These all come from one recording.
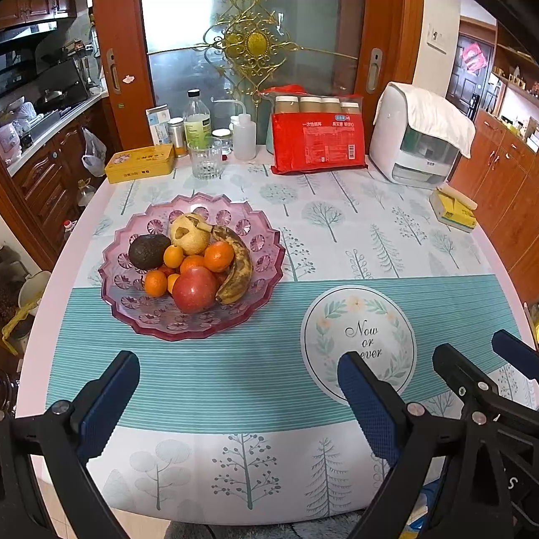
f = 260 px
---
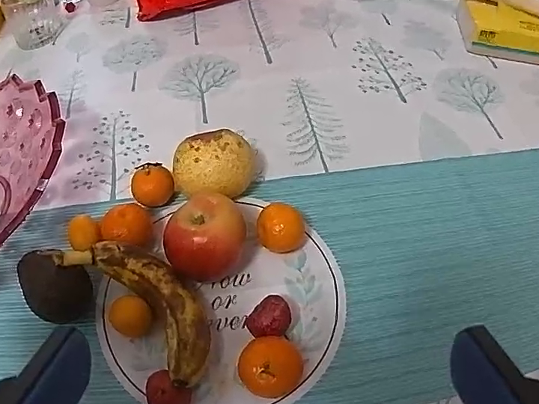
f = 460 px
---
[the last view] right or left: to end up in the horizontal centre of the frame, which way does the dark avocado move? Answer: Right
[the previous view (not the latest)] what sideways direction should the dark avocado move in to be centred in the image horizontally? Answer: Right
